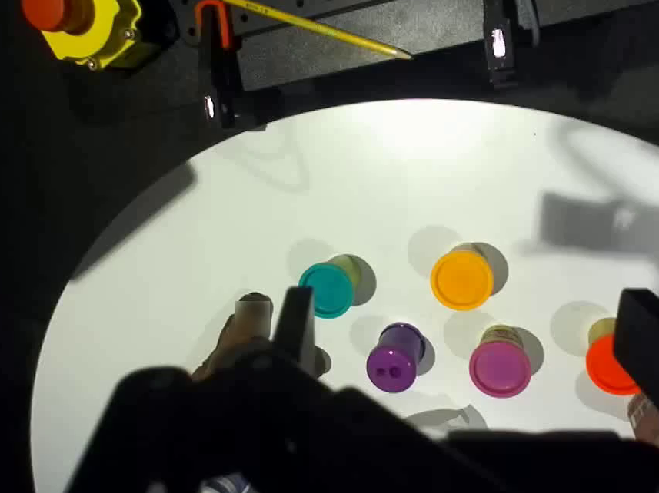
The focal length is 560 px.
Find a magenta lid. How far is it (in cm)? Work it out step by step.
Position in the image: (500, 369)
Edges: (469, 369), (530, 369)
Apparent span = 530 - 469 = 61 px
True span ≈ 5.0 cm
Depth = focal length * true span / apparent span = 560 * 5.0 / 61 = 45.9 cm
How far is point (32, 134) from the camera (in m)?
1.478
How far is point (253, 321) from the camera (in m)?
0.542
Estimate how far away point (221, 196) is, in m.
0.569
